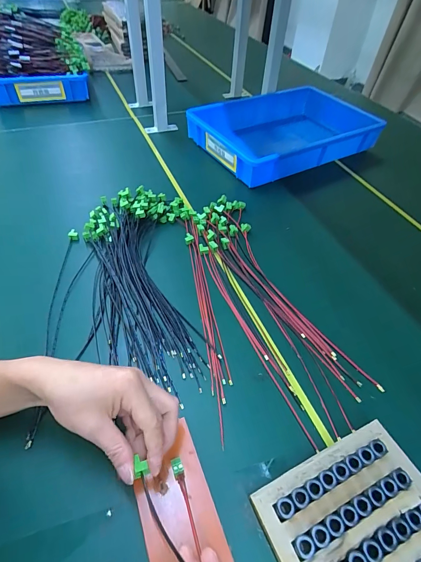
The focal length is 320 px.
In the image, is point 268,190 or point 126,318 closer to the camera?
point 126,318

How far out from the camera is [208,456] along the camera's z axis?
1.203 ft

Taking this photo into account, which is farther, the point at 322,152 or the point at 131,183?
the point at 131,183

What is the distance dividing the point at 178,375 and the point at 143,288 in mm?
154

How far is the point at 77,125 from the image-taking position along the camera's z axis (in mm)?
869

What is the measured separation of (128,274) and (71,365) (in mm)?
222

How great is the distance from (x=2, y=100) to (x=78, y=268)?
67.8cm

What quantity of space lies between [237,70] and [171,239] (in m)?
0.81

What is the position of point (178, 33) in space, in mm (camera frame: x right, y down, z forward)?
(-160, -1234, 1604)

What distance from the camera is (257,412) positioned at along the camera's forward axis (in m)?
0.40

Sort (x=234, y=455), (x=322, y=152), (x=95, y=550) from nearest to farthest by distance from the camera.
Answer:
1. (x=95, y=550)
2. (x=234, y=455)
3. (x=322, y=152)

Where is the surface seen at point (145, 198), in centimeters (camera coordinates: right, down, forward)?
(-12.7, -16.1, 63.2)

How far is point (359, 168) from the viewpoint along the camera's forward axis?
0.83m

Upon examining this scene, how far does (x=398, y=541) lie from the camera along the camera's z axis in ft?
0.97

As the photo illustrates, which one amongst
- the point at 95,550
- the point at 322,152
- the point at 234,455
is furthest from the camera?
the point at 322,152

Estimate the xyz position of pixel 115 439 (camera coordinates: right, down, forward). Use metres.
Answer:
(-0.091, 0.152, 0.308)

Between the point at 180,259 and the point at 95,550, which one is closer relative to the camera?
the point at 95,550

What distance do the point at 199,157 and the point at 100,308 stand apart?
1.700 feet

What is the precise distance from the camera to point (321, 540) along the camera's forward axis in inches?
11.55

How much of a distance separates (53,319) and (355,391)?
430 mm

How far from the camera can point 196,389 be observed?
0.41 meters

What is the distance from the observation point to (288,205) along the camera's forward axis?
2.194ft

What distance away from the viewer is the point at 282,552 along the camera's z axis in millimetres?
294
